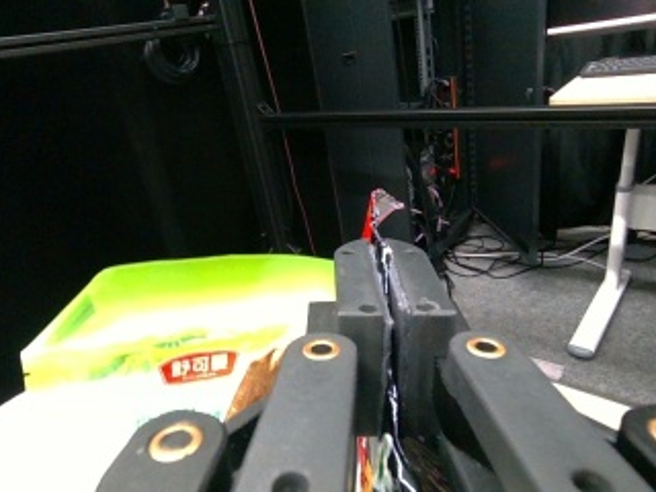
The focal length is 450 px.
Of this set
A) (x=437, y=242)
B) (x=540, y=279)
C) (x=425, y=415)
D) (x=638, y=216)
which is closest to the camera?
(x=425, y=415)

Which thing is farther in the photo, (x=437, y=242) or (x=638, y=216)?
(x=437, y=242)

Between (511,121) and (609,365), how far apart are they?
78.0 centimetres

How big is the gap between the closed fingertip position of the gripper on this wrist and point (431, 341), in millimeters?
36

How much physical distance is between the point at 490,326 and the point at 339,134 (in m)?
0.794

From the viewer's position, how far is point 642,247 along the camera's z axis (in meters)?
1.718

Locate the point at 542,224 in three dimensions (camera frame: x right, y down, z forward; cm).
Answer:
(86.2, -8.7, 176.6)

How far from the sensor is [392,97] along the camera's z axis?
1458mm

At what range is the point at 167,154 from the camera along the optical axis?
128.5 cm

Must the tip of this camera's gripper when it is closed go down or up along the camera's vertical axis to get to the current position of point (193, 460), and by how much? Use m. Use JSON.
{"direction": "down", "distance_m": 0.017}

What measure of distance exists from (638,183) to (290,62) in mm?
1177

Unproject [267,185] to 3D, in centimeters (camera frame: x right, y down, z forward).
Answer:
(-19.2, -19.3, 142.7)

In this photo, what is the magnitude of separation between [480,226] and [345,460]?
2141mm

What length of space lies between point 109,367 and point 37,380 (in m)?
0.029

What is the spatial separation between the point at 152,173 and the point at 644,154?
1.572 m

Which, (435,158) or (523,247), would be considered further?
(435,158)

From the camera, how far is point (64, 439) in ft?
0.708

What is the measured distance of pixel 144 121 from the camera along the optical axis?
4.005 feet

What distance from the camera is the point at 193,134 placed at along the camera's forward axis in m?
1.337

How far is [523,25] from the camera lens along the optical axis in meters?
1.357

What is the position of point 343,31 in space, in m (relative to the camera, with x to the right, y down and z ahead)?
(0.047, -0.647, 1.341)

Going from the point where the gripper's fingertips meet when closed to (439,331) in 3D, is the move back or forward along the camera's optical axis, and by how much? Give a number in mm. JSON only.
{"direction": "back", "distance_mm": 34}

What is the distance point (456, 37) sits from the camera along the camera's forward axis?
5.650ft

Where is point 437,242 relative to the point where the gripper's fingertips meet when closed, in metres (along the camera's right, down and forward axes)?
(0.433, -0.021, 1.678)

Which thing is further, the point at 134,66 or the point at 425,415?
the point at 134,66

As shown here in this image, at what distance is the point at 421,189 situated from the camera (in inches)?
68.25

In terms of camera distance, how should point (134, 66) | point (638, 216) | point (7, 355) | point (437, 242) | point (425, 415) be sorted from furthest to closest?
1. point (437, 242)
2. point (638, 216)
3. point (134, 66)
4. point (7, 355)
5. point (425, 415)
